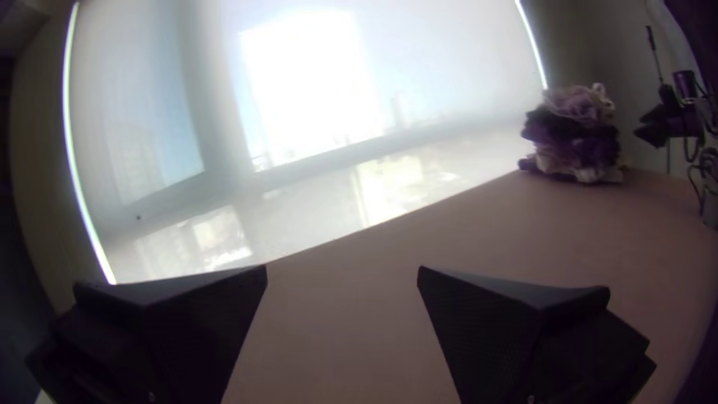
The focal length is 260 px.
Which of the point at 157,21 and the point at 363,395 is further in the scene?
the point at 157,21

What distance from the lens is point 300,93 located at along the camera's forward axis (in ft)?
2.090

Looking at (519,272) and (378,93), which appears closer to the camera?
(519,272)

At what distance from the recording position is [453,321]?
0.252 ft

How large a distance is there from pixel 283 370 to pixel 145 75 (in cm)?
80.7

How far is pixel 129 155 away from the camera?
0.550 metres

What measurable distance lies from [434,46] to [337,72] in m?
0.354

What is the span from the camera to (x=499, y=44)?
0.742 metres

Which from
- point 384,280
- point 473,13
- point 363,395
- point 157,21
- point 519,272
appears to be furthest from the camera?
point 473,13

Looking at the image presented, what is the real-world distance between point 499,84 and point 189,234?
1.172 meters

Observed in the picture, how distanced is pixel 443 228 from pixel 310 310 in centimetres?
29.8

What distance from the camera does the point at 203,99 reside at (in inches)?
22.90

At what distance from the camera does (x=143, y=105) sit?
536 mm

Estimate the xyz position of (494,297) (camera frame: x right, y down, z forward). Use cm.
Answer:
(4.1, 2.4, 5.7)

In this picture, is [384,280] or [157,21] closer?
[384,280]

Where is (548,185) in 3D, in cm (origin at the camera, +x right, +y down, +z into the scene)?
(52.5, -5.5, 49.5)

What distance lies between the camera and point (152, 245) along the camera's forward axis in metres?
0.609

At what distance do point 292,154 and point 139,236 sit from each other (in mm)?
529

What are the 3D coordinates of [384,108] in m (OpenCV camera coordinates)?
(0.123, -0.281, 0.691)

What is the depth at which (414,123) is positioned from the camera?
720 millimetres

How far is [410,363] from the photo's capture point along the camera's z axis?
0.213 metres

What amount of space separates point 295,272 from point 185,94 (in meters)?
0.557

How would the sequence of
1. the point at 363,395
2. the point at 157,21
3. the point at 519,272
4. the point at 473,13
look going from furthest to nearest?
the point at 473,13
the point at 157,21
the point at 519,272
the point at 363,395
